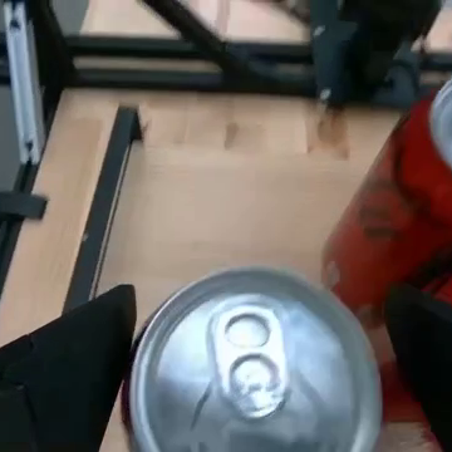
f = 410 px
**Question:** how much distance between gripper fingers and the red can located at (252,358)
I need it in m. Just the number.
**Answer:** 0.019

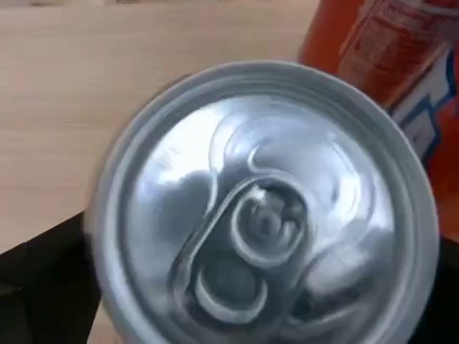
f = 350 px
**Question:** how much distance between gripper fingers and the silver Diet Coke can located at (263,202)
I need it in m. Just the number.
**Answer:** 0.045

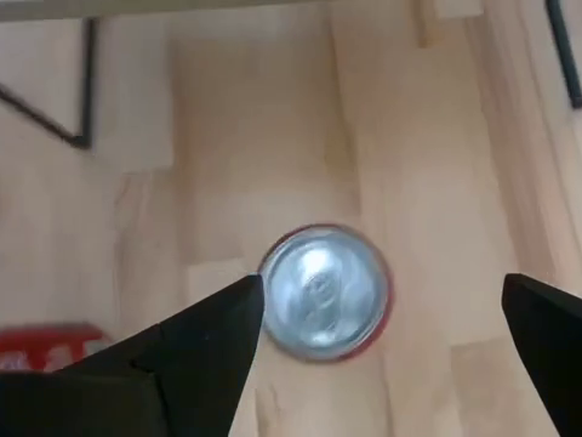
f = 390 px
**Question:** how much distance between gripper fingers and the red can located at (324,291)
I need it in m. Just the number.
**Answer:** 0.182

